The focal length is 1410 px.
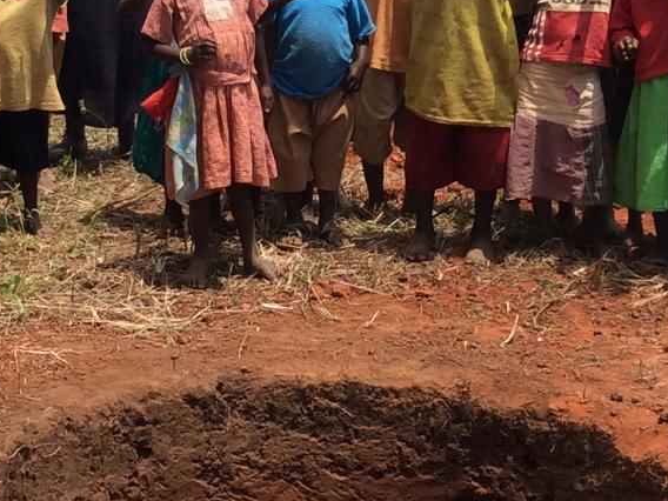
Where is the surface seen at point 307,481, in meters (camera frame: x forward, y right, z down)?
(4.85, -0.09, 0.79)

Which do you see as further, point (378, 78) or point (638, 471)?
point (378, 78)

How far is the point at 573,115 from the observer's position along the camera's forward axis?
530 centimetres

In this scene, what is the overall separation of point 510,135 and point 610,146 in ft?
1.32

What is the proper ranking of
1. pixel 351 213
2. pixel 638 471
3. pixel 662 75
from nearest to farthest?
1. pixel 638 471
2. pixel 662 75
3. pixel 351 213

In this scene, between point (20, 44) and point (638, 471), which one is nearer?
point (638, 471)

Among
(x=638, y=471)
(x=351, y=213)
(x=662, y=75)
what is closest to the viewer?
(x=638, y=471)

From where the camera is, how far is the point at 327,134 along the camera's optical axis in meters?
5.58

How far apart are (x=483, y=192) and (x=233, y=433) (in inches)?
58.4

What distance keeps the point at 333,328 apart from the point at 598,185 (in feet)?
3.93

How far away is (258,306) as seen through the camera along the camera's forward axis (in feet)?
16.7

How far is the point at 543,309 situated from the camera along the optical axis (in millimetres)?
5062

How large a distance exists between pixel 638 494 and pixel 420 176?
1743mm

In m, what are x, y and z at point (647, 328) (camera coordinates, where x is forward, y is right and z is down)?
(4.88, 1.09, 0.27)

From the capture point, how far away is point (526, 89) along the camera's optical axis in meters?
5.37

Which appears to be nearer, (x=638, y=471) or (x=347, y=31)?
(x=638, y=471)

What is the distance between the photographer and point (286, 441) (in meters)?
4.70

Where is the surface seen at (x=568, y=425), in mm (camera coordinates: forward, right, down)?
(4368, 725, 539)

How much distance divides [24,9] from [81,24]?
0.99 m

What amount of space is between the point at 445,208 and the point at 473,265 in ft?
2.47

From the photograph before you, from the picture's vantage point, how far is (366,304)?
17.0ft

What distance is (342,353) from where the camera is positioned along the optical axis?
479 cm

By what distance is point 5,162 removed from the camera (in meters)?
5.63
